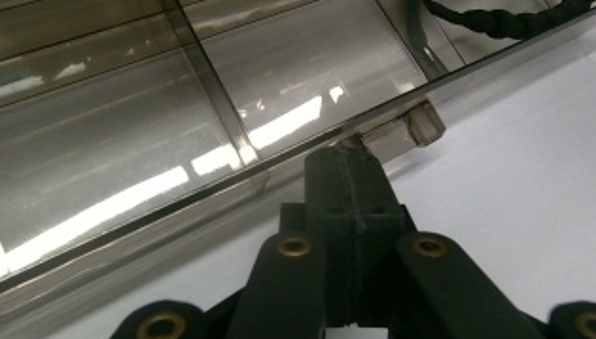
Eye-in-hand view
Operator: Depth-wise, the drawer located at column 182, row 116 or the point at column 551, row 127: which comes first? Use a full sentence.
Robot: Weighing the drawer located at column 182, row 116 against the point at column 551, row 127 for camera distance, the nearer is the drawer located at column 182, row 116.
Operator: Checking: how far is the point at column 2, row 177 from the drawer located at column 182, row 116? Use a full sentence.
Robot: Going straight from the point at column 2, row 177 to the drawer located at column 182, row 116 covers 4.8 cm.
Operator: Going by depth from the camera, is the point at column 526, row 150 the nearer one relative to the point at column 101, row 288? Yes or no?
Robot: No
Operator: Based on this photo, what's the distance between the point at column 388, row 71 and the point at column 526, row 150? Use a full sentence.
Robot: distance from the point at column 388, row 71 to the point at column 526, row 150 is roughly 5.6 cm
